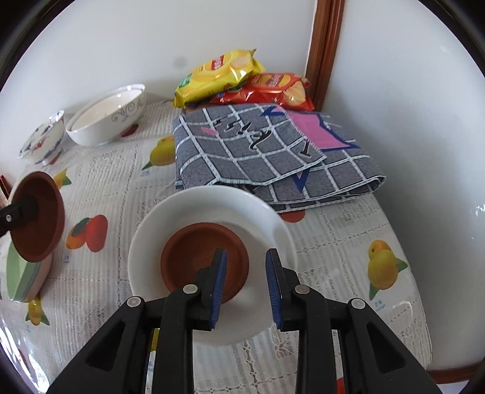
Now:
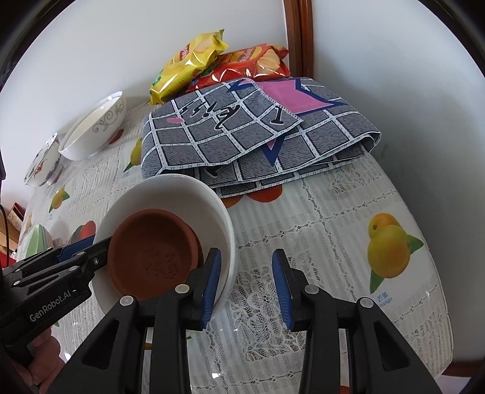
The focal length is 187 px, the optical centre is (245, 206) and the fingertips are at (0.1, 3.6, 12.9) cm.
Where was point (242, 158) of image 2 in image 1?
[277, 181]
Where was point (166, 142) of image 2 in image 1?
[210, 152]
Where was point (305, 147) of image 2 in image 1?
[327, 180]
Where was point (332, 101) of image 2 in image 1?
[348, 142]
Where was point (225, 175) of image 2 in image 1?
[262, 195]
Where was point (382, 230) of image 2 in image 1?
[378, 253]
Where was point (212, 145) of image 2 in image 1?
[250, 164]
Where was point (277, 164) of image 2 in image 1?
[304, 192]
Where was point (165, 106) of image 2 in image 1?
[197, 114]
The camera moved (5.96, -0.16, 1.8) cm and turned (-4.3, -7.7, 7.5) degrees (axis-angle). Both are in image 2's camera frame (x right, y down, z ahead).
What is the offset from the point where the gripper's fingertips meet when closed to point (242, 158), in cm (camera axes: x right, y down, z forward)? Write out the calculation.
Same point in image 1: (277, 181)
Lens distortion: small
Without the rotation = (277, 181) rotated by (4.3, 7.7, -7.5) degrees = (300, 160)
Parallax in x = 300 − 242 = 58 px
Pixels from centre = 300 − 245 = 55 px
Depth = (focal length × move right − pixels from centre × move ahead) ÷ parallax = (187 × 5.96 − 55 × 1.8) ÷ 58 = (1114.52 − 99) ÷ 58 = 1015.52 ÷ 58 = 17.5 cm
Right of the camera = (x − centre x) × depth ÷ focal length = (242 − 245) × 17.5 ÷ 187 = -0.3 cm
Down from the camera = (y − centre y) × depth ÷ focal length = (158 − 206) × 17.5 ÷ 187 = -4.5 cm
Offset = (right, down, depth) − fingertips = (-0.3, -4.5, 17.5) − (0.1, 3.6, 12.9) = (-0.4, -8.1, 4.6) cm
Would the fingertips close on that exact spot? no
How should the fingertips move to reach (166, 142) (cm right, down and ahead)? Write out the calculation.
Same point in image 1: (210, 152)
Lens distortion: too large to triangulate
Depth ≈ 17.0 cm
Right of the camera ≈ -8.0 cm
Down from the camera ≈ -6.4 cm
Offset = (right, down, depth) − fingertips = (-8.0, -6.4, 17.0) − (0.1, 3.6, 12.9) = (-8.1, -10.0, 4.1) cm
Would the fingertips close on that exact spot? no
